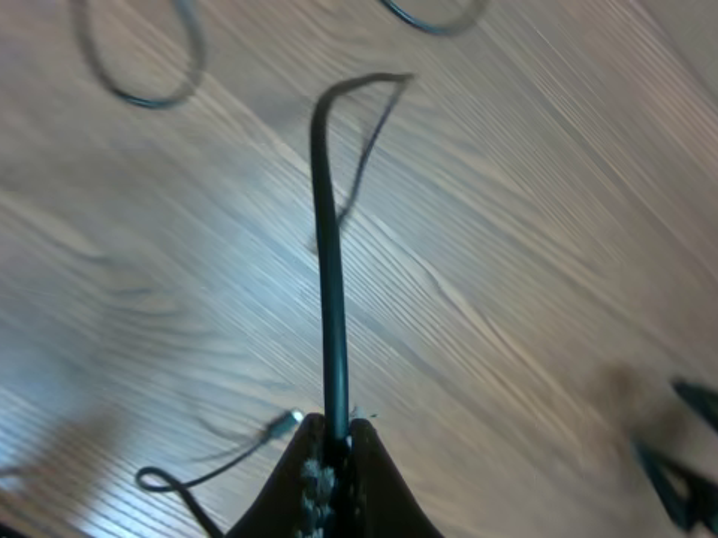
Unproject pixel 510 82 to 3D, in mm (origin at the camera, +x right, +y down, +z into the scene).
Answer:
(148, -182, 477)

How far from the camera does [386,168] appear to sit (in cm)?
43.8

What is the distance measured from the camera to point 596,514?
0.537 m

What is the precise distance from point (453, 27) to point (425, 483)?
432 mm

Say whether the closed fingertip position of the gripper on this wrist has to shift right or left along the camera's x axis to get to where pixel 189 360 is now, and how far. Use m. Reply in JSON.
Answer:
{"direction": "left", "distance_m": 0.134}

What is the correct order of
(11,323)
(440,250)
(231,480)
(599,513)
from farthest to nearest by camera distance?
(599,513)
(440,250)
(231,480)
(11,323)

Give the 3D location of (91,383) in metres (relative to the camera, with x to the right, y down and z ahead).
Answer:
(-0.206, 0.088, 0.366)

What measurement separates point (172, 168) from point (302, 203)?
10.8 cm

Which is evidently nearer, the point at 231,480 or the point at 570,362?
the point at 231,480

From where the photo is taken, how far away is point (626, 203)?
0.531 m

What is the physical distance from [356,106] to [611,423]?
1.420 ft

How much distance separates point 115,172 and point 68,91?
0.218 ft

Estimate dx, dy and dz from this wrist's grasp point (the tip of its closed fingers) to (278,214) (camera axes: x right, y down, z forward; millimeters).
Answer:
(-64, -80, 313)

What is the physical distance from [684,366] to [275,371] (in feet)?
1.561

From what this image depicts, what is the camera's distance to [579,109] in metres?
0.505

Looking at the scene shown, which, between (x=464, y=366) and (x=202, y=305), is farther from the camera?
(x=464, y=366)

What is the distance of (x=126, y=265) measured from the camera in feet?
1.215

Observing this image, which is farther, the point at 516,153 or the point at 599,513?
the point at 599,513

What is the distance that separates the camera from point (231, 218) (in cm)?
39.5

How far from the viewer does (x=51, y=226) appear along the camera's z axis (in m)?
0.352

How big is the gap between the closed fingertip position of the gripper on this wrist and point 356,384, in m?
0.350

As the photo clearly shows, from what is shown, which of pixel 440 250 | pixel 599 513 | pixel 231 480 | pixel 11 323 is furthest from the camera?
pixel 599 513

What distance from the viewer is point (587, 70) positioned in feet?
1.661

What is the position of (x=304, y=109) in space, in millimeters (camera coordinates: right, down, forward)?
(-47, -135, 411)

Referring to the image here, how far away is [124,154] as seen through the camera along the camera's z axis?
36.6 centimetres

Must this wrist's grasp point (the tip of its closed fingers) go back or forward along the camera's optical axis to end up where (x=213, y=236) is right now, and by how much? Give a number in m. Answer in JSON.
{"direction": "forward", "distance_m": 0.296}

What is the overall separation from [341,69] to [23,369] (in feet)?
1.143
